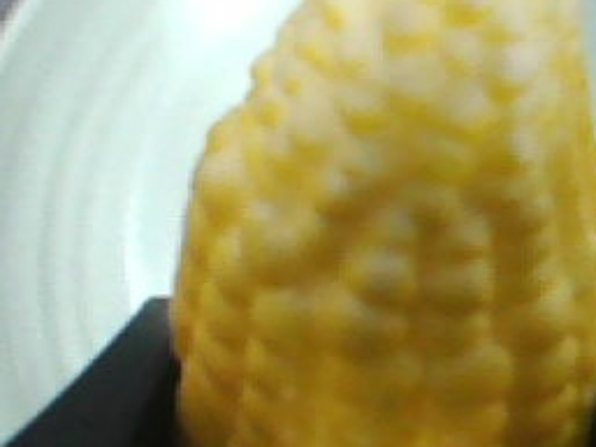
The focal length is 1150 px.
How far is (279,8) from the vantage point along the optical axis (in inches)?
8.64

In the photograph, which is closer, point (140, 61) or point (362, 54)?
point (362, 54)

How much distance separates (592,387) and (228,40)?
0.137m

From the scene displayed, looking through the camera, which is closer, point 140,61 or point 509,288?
point 509,288

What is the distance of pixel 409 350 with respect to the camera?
0.297ft

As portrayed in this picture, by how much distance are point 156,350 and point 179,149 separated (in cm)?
12.4

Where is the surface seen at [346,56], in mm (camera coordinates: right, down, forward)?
(4, -13, 86)

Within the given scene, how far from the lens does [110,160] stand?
224 mm

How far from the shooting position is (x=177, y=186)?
22.7cm

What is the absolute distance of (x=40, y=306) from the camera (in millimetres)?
226

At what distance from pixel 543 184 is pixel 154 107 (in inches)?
5.65

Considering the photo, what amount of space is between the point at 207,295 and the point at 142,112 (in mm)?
130

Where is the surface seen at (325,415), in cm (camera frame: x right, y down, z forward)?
(0.2, 1.5, 9.4)

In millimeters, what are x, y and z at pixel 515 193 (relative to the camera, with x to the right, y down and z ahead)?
(17, -2, 87)

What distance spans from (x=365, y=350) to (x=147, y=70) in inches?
5.49

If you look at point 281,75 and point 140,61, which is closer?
point 281,75

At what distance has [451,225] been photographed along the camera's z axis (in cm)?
8.7

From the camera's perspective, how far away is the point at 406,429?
0.094 m

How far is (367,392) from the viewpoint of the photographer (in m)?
0.092

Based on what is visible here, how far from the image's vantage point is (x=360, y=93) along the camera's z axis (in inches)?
3.35
